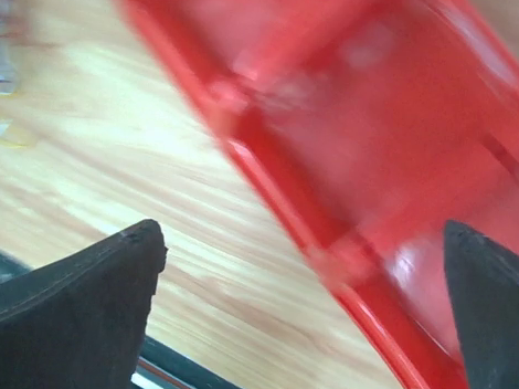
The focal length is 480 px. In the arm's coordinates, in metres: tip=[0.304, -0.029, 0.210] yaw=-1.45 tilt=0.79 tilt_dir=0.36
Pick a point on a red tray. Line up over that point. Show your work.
Red tray: at (385, 124)
Going straight down, the gripper lands at: (376, 172)
Gap right in the picture ≈ 0.006 m
Gap up in the picture ≈ 0.035 m
Picture right, in the arm's axes = (cos(yaw), sin(yaw)) = (cos(-1.45), sin(-1.45)) = (0.121, -0.993)
Picture up, in the arm's axes = (-sin(yaw), cos(yaw)) = (0.993, 0.121)
Move = gap right × picture right + gap up × picture up = 0.006 × (0.121, -0.993) + 0.035 × (0.993, 0.121) = (0.035, -0.002) m
Goal = tip + move = (0.304, -0.029) + (0.035, -0.002) = (0.339, -0.031) m
Length of the move = √(0.035² + (-0.002)²) = 0.035 m
Lined up already (within 0.02 m)? 0.035 ≥ 0.02, so no
